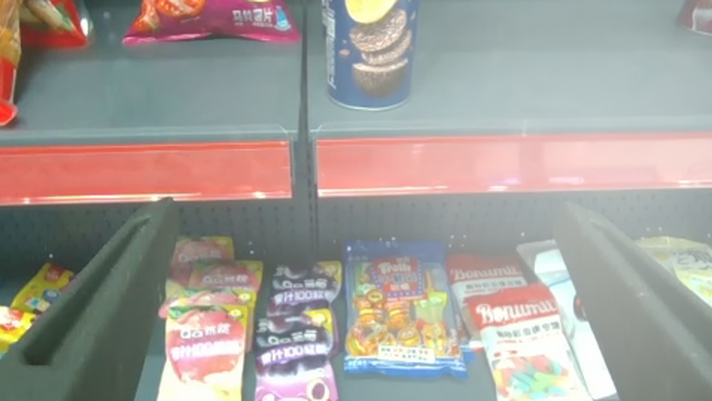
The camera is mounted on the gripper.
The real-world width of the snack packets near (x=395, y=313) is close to 15.1 centimetres.
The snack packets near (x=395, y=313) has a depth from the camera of 68.8 centimetres.
